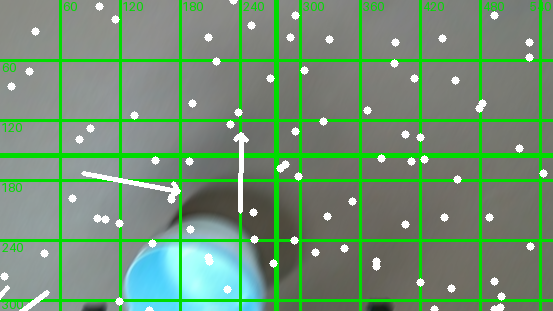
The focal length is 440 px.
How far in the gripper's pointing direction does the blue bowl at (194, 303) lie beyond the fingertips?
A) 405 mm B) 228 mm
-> B) 228 mm
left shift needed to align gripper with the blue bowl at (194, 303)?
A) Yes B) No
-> A) Yes
